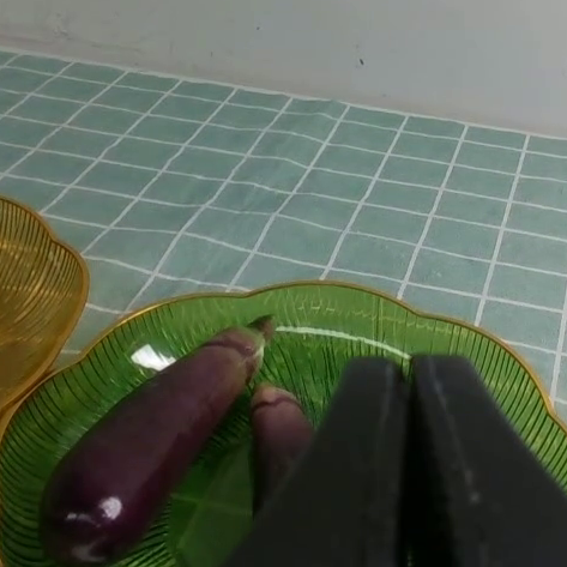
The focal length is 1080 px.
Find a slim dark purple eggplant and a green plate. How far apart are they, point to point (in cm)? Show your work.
Slim dark purple eggplant: at (118, 475), depth ≈ 43.7 cm
Green plate: at (342, 323), depth ≈ 55.4 cm
Difference in the image plane ≈ 9.6 cm
Depth difference = 55.4 - 43.7 = 11.7 cm
Total distance = sqrt(difference in the image plane^2 + depth difference^2) = sqrt(9.6^2 + 11.7^2) = 15.1 cm
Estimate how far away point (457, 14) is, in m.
0.81
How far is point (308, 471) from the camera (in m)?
0.09
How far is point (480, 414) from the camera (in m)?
0.10
